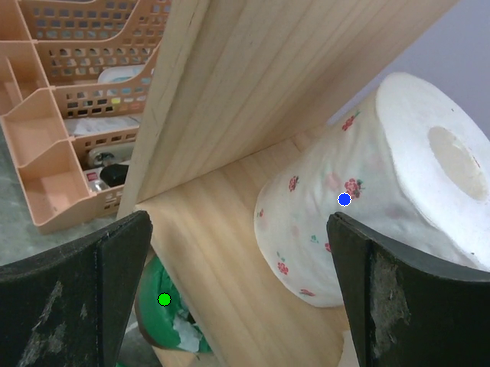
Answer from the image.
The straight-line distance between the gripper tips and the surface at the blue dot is 4.9 cm.
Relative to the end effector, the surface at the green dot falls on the left.
